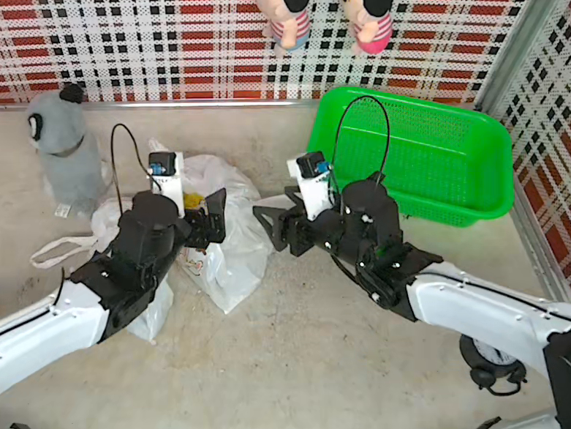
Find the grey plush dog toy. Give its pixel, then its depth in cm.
(72, 167), 100.7 cm
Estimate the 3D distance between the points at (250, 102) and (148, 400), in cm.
71.3
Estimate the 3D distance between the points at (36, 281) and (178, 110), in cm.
51.1
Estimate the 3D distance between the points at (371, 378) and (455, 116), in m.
0.561
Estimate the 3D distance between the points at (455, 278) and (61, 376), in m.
0.609
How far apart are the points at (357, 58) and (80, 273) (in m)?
0.841
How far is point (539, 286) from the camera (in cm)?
96.1
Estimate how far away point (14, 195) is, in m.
1.082
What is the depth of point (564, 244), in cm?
101.6
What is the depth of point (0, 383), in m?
0.479
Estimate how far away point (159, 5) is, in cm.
108.7
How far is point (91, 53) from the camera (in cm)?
118.1
